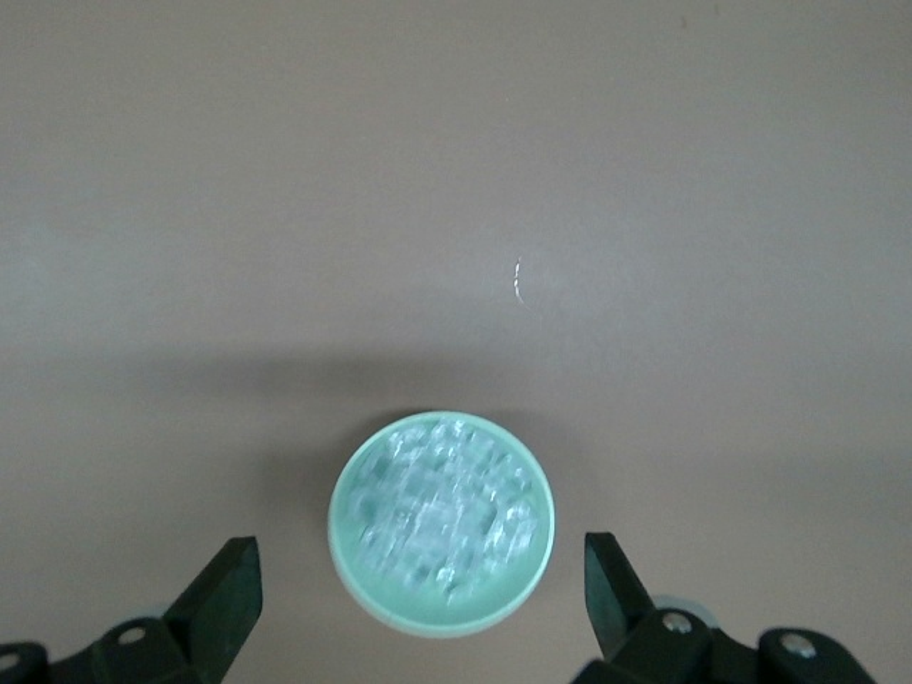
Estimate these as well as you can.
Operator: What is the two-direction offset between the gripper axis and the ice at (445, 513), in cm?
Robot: Move 0.4 cm right and 6.9 cm down.
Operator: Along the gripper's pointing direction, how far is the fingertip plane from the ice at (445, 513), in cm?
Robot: Around 18.0 cm to go.
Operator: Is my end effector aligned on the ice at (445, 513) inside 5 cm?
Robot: no
